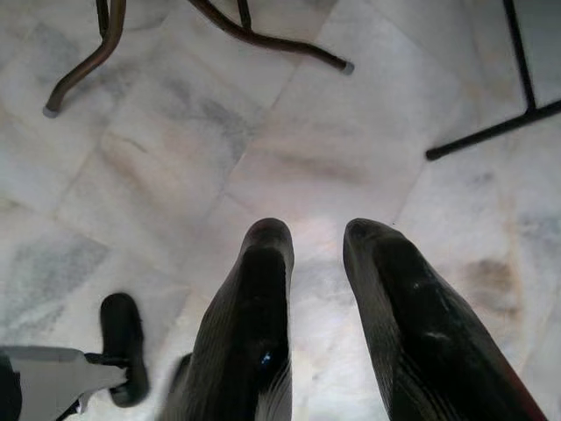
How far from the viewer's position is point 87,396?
462 millimetres

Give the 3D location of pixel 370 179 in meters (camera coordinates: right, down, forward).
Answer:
(0.175, -0.053, 0.693)

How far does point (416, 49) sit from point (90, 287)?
32.77 inches

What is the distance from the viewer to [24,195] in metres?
0.695

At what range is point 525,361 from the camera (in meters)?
0.649

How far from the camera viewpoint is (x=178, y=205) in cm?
68.2

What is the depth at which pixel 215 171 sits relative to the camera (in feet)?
2.276

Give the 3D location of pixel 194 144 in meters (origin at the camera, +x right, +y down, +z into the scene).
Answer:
(-0.173, -0.124, 0.704)

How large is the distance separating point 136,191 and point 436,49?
0.715 meters

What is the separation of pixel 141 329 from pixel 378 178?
52.7 centimetres

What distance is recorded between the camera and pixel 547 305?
667mm

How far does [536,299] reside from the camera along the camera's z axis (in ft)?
2.191

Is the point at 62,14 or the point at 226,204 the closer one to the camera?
the point at 226,204

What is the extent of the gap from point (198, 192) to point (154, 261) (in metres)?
0.154

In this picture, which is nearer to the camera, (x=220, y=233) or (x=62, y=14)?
(x=220, y=233)

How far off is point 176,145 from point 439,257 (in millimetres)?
557

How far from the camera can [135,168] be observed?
697 mm

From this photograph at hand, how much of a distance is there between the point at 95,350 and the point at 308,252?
42.9cm

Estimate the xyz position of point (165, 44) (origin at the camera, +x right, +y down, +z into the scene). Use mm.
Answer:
(-246, -344, 746)

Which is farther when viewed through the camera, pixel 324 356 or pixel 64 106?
pixel 64 106

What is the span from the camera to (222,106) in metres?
0.718
